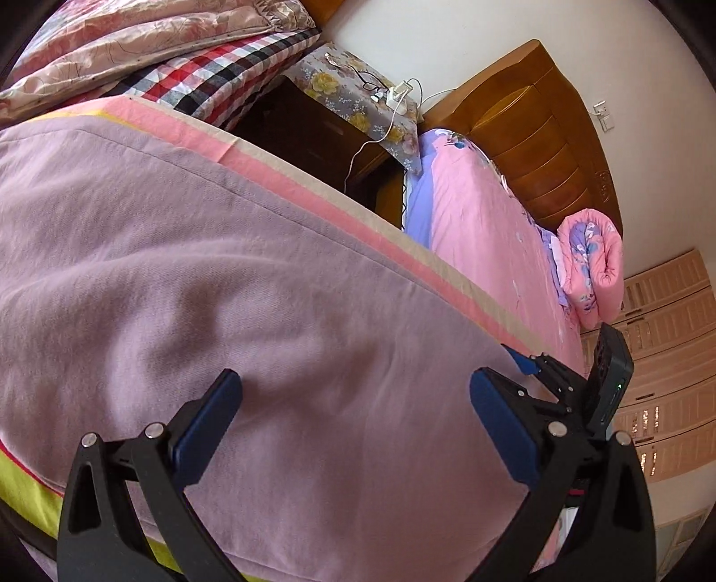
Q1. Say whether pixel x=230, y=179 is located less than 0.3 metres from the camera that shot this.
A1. yes

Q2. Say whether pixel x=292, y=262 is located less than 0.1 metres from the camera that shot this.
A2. no

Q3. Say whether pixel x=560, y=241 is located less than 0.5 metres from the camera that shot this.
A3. no

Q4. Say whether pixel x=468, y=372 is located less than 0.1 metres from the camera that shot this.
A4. no

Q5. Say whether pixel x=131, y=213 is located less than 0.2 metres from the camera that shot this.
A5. yes

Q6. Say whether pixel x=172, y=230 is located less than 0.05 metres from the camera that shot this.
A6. no

